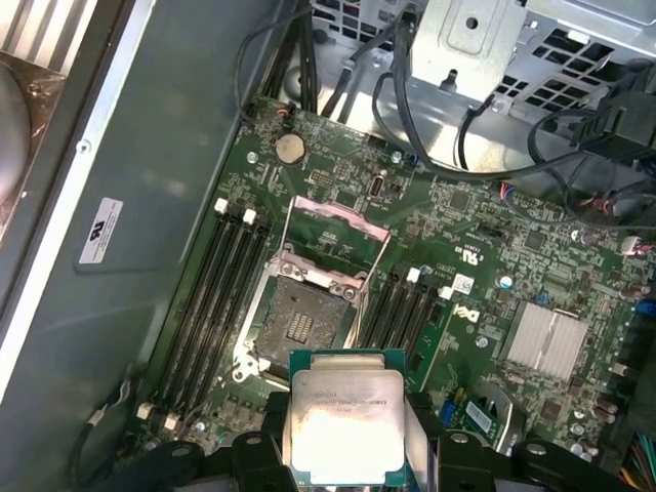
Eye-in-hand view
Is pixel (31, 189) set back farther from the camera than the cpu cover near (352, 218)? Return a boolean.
False

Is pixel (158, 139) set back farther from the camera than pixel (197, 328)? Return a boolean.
False

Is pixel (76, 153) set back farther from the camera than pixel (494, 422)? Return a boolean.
False

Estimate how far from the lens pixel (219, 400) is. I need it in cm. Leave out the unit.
28.4

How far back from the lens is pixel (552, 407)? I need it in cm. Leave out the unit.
27.7

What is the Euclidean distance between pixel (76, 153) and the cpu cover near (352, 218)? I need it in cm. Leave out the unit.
18.0

